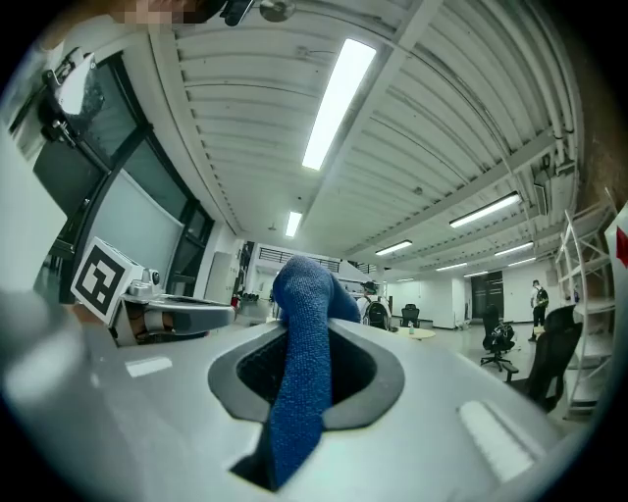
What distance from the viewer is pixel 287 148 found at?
155.0 centimetres

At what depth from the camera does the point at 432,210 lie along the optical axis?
2047mm

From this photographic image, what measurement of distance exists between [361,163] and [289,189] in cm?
119.4

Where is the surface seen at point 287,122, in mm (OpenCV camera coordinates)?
(-262, -1261, 1227)

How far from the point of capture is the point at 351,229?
11.167ft

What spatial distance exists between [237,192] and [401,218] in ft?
10.457

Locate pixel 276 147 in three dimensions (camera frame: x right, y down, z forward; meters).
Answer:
(-0.438, -1.178, 1.544)

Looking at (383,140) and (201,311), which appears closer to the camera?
(201,311)

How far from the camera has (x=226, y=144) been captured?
1494mm

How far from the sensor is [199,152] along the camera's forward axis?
1.499m

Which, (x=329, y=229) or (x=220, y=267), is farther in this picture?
(x=329, y=229)

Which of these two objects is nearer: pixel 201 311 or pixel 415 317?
pixel 201 311

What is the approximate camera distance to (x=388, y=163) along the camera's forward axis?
60.87 inches

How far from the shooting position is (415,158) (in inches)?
54.08

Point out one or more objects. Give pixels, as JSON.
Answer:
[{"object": "blue knitted cloth", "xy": [299, 392]}]

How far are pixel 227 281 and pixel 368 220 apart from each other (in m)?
3.308

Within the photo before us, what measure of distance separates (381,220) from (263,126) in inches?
101.14

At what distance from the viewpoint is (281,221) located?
3428mm
